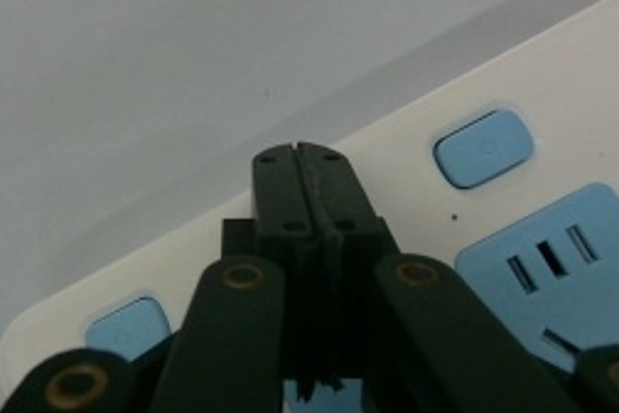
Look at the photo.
1. Tell me how wide the pale blue switch near column 490, row 146 is. Measure in inches. Answer in JSON.
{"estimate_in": 0.5}
2. So how long's the pale blue switch near column 490, row 146? Measure in inches. Answer in JSON.
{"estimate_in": 0.7}
3. How far away does the pale blue switch near column 490, row 146 sit from the point where this was shot? Measure in inches. Answer in JSON.
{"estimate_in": 4.3}
